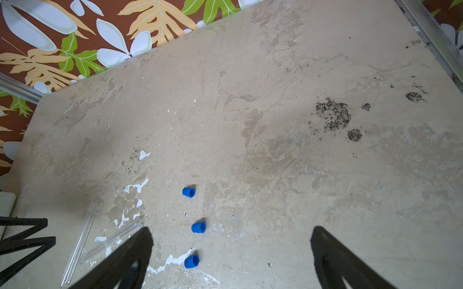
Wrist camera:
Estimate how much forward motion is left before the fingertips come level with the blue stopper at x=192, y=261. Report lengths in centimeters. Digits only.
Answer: 8
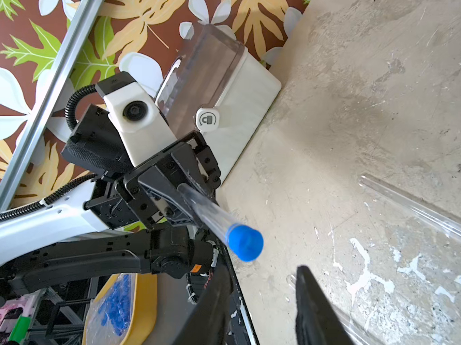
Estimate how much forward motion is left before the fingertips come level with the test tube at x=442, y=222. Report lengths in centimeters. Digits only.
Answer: 13
